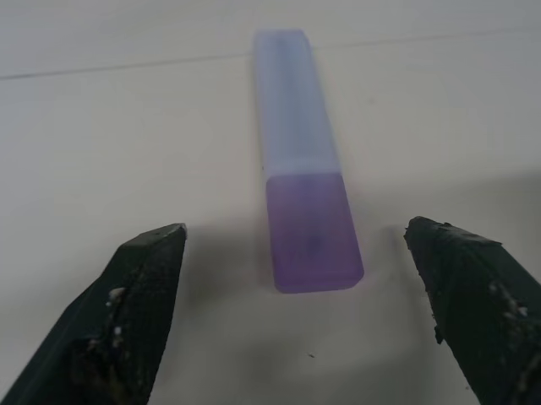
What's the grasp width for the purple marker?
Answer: 27 mm
